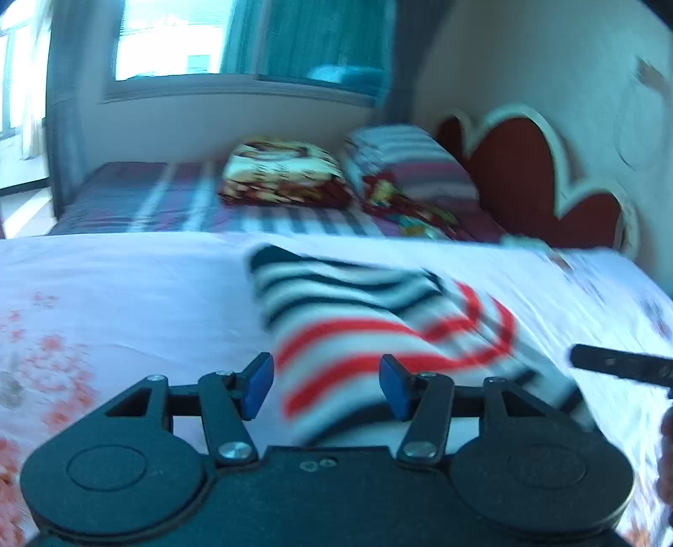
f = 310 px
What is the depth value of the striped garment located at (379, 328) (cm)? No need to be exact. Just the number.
22
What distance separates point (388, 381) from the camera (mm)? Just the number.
123
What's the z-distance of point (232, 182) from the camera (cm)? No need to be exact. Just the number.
104
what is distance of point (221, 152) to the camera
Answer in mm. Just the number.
1497
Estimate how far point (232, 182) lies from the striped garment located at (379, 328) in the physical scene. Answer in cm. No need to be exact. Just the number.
99
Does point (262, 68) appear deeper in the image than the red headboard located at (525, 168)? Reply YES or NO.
YES
